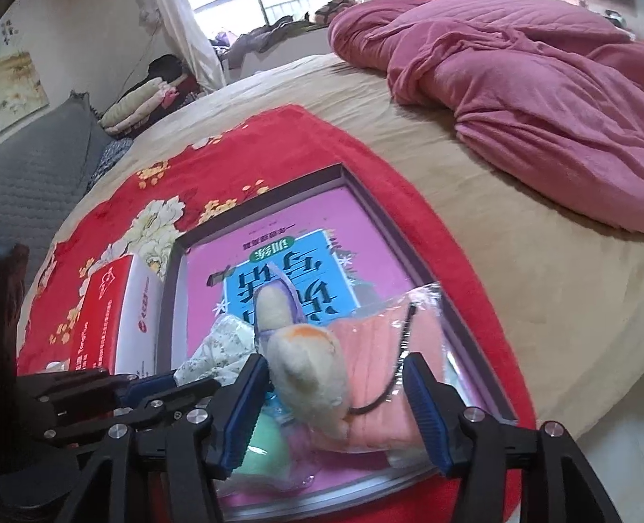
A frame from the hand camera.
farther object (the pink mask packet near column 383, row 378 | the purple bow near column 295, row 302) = the purple bow
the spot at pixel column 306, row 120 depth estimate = 52.3 cm
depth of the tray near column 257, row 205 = 32.8 cm
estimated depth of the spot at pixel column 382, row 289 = 22.5 cm
